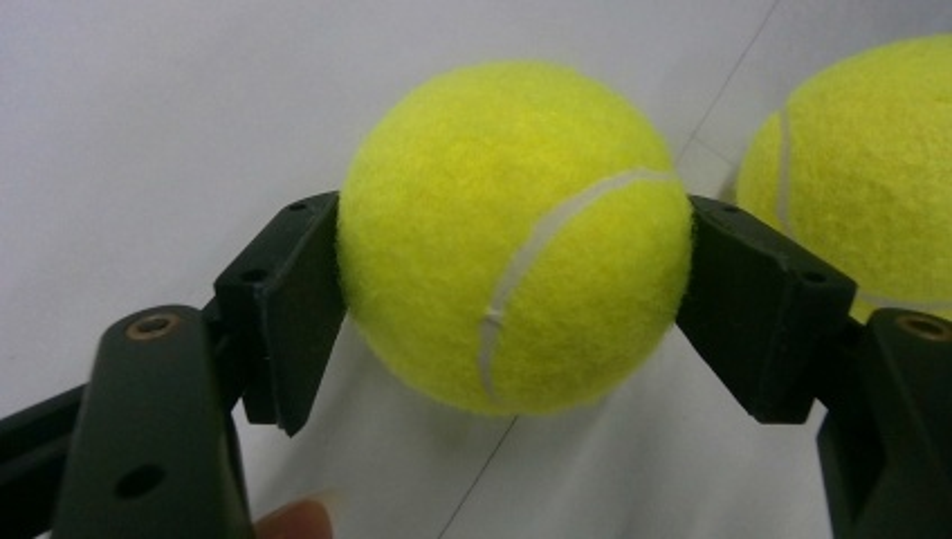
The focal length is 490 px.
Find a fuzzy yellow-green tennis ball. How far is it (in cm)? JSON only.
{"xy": [513, 234], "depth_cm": 7.5}
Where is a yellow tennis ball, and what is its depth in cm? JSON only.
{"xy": [845, 180], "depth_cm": 9.6}
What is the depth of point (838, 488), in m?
0.07
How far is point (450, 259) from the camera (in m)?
0.08
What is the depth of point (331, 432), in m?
0.11
